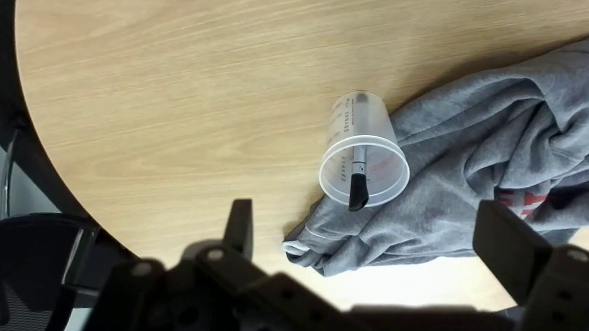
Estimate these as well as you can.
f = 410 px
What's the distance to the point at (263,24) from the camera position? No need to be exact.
about 17 in

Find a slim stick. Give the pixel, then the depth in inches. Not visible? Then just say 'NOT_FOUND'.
(359,189), 18 in

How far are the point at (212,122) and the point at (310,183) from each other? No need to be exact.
about 7 in

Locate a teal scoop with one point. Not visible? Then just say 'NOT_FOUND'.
NOT_FOUND

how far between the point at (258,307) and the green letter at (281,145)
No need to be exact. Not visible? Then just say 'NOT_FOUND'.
NOT_FOUND

